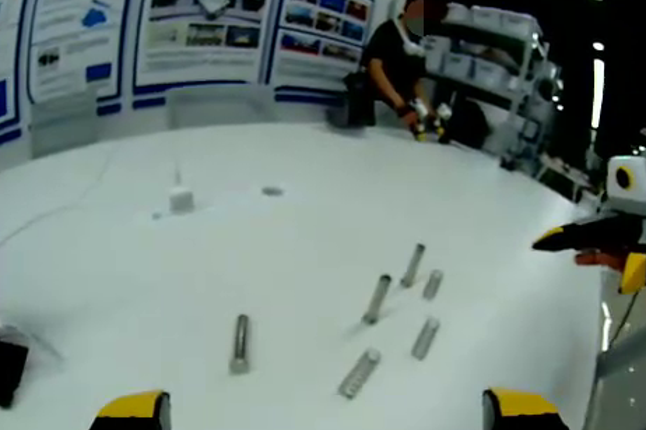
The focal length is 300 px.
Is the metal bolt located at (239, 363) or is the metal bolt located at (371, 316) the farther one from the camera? The metal bolt located at (371, 316).
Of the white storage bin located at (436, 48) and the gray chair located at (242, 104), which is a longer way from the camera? The white storage bin.
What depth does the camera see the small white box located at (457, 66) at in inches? 80.6 inches.
